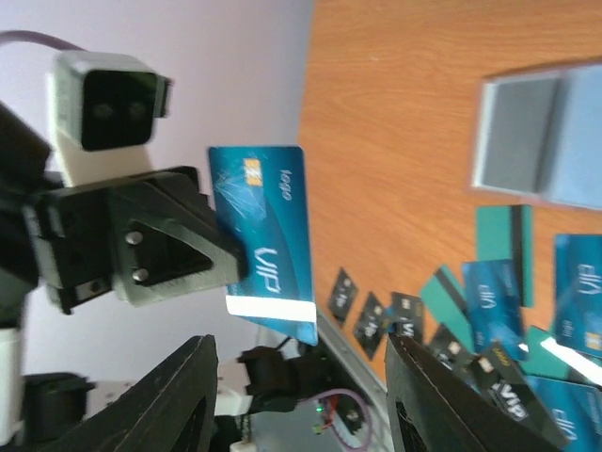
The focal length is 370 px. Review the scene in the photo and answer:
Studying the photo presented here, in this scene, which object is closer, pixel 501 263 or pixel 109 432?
pixel 109 432

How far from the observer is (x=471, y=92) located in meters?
0.345

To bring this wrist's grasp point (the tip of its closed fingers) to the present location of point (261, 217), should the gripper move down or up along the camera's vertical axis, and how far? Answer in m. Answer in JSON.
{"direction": "up", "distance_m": 0.036}

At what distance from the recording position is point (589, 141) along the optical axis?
9.82 inches

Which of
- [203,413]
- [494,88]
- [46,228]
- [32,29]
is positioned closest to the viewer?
[203,413]

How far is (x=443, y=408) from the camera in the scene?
6.1cm

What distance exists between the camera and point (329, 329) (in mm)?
602

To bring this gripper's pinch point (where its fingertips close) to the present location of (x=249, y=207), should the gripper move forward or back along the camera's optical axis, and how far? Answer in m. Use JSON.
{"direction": "forward", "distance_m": 0.064}

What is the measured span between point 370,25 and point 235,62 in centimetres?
27.8

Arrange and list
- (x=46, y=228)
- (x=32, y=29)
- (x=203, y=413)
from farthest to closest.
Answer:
(x=32, y=29)
(x=46, y=228)
(x=203, y=413)

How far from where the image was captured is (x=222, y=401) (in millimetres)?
485

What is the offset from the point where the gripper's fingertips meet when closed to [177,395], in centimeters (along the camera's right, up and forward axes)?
(-2.4, 0.1, -2.5)

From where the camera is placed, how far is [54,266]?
0.181 m

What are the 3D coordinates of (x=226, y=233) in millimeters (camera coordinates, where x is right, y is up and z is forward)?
(-34, -5, 173)

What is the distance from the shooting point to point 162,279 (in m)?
0.196

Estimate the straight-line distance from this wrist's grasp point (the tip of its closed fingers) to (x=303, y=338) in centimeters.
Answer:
6.8

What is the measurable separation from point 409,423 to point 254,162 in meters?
0.106

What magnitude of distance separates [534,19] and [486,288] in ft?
0.744

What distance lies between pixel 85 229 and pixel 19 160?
81 millimetres

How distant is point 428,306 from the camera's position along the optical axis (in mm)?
404

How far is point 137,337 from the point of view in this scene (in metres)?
0.797

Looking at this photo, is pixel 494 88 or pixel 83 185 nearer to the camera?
pixel 83 185

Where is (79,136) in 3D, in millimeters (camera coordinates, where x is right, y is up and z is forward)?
(-103, 41, 173)

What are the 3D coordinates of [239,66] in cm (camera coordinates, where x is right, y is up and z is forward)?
(-10.7, 28.5, 66.9)

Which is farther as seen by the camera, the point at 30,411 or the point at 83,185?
the point at 30,411

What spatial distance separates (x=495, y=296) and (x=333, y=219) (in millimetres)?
288

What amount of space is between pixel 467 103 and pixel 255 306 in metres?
0.296
